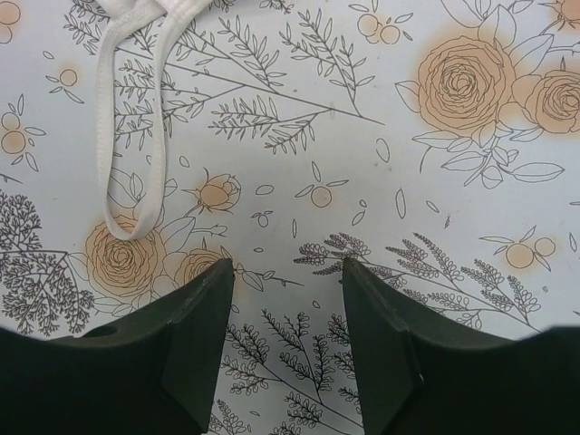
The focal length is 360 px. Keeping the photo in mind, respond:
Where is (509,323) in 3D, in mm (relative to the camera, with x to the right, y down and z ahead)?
(96, 45, 155)

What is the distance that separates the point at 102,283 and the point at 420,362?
15.8 cm

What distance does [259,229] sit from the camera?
16.3cm

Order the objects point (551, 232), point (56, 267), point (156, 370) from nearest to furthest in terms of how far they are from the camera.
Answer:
point (156, 370)
point (551, 232)
point (56, 267)

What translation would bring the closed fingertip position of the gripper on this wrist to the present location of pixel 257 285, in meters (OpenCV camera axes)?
(-0.014, 0.010, 0.015)

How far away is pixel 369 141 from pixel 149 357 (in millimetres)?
125

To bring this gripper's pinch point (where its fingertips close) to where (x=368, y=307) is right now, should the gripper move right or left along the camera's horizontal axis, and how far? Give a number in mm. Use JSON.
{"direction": "right", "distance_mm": 23}

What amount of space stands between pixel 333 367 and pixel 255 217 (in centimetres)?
7.8

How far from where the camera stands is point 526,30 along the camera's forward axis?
14.8 cm

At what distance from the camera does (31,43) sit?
16.8 cm

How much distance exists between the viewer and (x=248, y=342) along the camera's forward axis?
16.6 cm

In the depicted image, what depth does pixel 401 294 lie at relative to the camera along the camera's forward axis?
0.101 meters

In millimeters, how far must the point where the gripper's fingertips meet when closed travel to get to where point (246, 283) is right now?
26

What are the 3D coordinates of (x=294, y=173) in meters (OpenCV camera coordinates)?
(0.002, -0.021, 0.160)

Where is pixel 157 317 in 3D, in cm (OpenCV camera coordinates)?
(-3.2, 2.3, 8.4)

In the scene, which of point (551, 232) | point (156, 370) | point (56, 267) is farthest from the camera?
point (56, 267)

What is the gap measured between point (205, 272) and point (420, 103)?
0.114 meters

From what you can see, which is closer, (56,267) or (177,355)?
(177,355)

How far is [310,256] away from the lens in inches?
6.34

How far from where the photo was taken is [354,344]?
0.123 m

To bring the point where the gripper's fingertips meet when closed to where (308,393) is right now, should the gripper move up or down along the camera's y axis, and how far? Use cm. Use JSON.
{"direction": "down", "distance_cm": 6.1}

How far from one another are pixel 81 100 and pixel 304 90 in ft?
0.347

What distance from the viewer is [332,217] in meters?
0.159

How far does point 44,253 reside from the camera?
0.173m

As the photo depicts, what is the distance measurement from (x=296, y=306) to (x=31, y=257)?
0.133 m

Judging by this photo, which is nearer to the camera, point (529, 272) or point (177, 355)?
point (177, 355)
